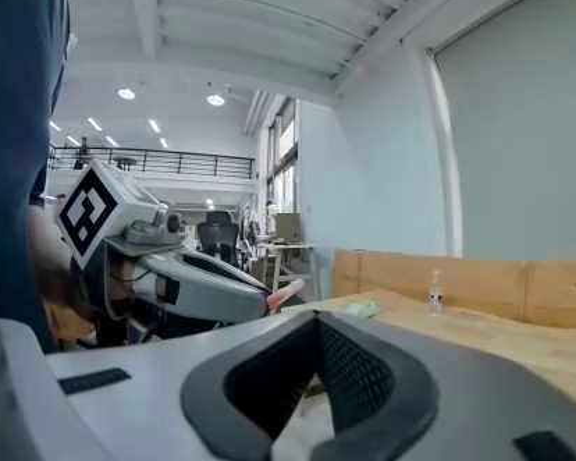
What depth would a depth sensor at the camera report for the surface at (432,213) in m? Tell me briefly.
About 1.15m.
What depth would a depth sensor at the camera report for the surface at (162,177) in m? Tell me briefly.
About 6.06m.
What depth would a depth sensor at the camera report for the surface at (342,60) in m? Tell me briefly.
About 1.81m.
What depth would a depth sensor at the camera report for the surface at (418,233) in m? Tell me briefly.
About 1.26m.
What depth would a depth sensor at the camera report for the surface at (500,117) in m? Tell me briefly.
About 0.77m.
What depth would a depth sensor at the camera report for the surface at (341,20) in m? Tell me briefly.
About 1.35m.
